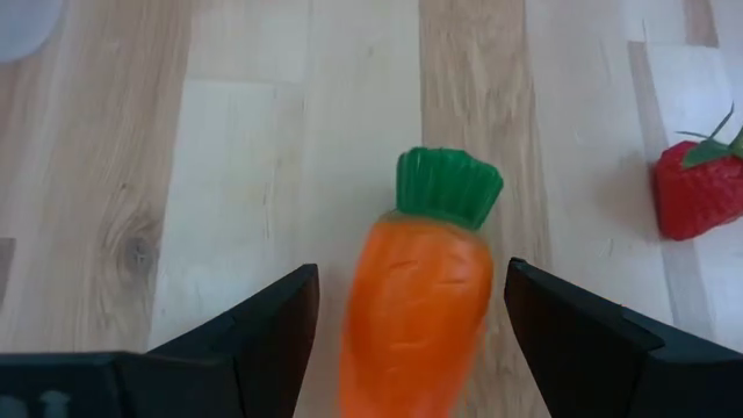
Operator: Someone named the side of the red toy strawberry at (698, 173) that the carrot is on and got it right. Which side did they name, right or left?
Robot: Left
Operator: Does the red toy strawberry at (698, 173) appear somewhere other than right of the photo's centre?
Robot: No
